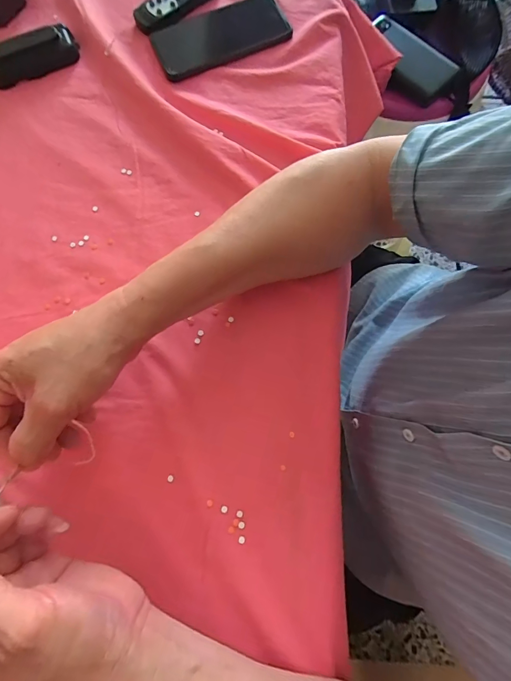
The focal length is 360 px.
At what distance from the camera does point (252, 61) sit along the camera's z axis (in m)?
0.40

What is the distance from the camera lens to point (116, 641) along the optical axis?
0.775 ft

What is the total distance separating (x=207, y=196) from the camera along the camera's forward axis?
0.37 meters

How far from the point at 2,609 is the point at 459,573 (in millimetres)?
280

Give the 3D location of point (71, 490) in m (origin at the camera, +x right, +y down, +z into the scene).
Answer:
(-0.159, 0.126, 0.337)

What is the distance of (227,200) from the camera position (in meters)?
0.37

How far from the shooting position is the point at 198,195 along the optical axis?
373 mm

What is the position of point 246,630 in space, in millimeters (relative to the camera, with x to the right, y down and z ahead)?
(-7, 225, 322)

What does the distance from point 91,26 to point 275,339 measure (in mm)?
449

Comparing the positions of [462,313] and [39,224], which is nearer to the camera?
[462,313]

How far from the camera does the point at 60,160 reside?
1.256 ft

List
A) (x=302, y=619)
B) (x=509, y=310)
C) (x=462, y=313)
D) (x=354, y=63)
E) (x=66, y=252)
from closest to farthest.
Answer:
(x=509, y=310) < (x=462, y=313) < (x=302, y=619) < (x=66, y=252) < (x=354, y=63)

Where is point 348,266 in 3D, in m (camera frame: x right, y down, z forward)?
(0.092, -0.074, 0.349)

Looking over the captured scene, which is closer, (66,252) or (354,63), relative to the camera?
(66,252)

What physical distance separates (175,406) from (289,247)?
178 millimetres

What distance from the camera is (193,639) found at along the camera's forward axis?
0.915 ft

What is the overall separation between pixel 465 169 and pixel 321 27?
1.048 ft

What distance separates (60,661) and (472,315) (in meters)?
0.33

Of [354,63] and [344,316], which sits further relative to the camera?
[354,63]

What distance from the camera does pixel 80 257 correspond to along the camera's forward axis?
369 mm

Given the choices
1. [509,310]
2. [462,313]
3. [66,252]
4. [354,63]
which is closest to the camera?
[509,310]

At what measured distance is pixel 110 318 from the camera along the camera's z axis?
0.26 meters

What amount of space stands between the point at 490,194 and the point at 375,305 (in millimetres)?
333
